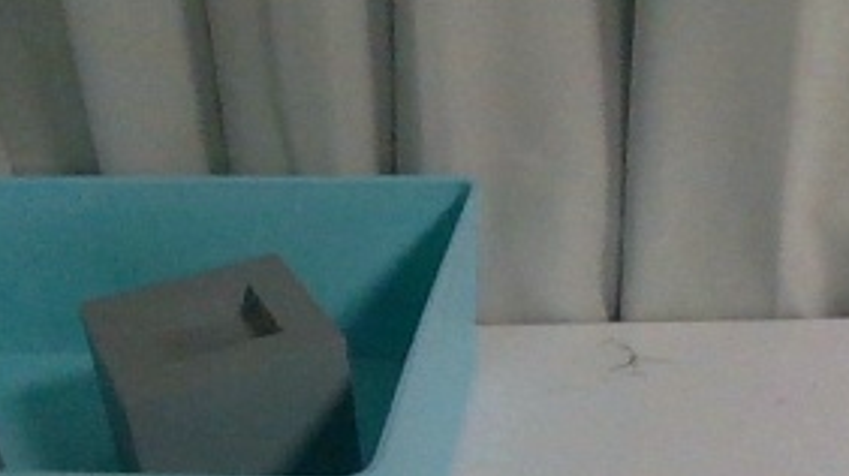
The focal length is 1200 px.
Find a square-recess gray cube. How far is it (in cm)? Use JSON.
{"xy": [224, 363], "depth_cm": 47.6}
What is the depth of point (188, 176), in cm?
61.3
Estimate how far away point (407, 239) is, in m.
0.586
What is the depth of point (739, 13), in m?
0.548
